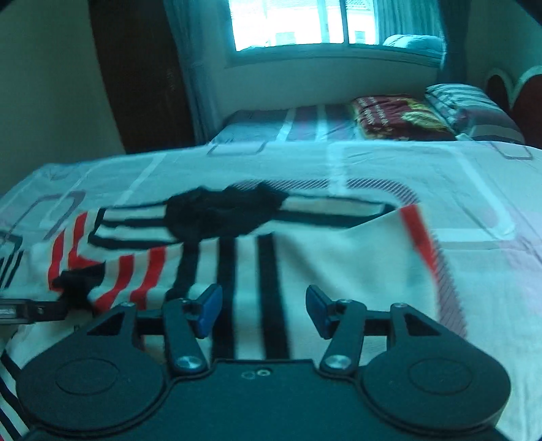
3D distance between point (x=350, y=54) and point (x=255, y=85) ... 0.718 m
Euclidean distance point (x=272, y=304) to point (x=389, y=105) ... 1.360 m
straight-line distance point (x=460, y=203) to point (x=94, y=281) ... 0.442 m
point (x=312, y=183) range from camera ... 0.331 m
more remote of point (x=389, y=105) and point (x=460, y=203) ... Point (x=389, y=105)
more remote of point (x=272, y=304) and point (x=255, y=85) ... Point (x=255, y=85)
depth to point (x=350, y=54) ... 1.351 m
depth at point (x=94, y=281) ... 0.213 m
